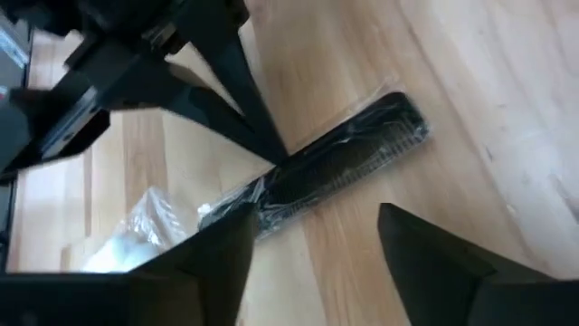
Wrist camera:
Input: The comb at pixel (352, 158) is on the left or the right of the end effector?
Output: right
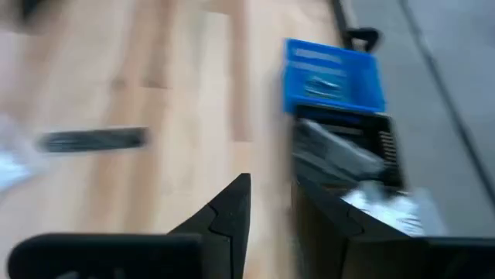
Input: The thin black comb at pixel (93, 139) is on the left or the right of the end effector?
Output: left
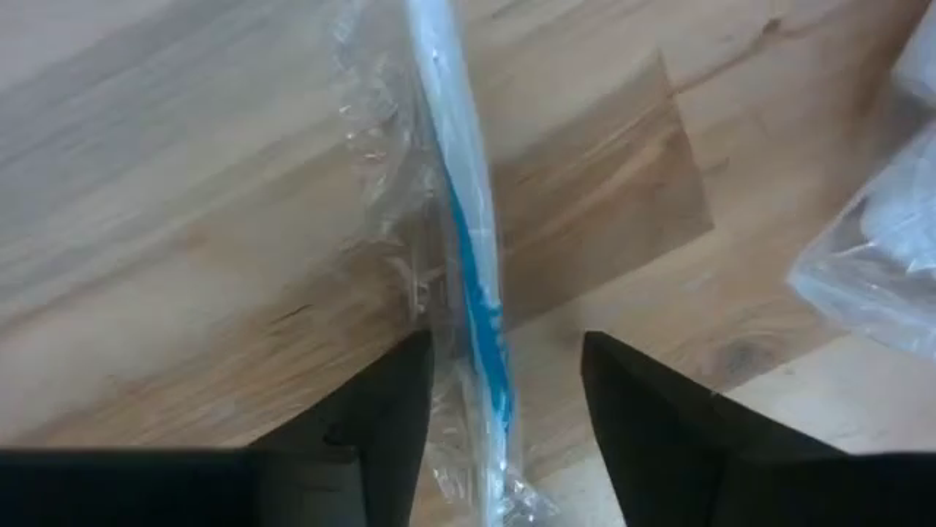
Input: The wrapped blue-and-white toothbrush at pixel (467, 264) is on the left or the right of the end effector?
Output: left
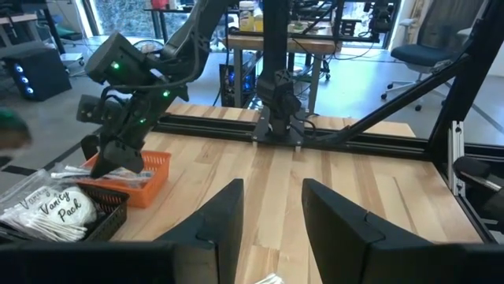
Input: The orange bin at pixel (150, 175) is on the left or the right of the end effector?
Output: left
